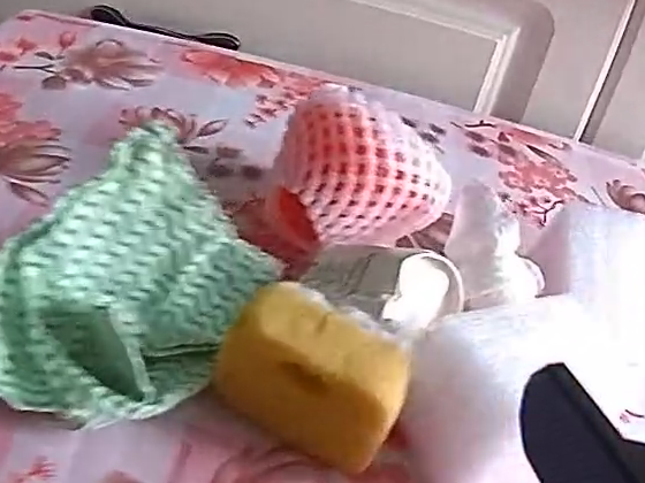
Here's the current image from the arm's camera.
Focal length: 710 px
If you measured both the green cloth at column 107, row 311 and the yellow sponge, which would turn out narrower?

the yellow sponge

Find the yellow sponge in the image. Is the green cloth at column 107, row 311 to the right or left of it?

left

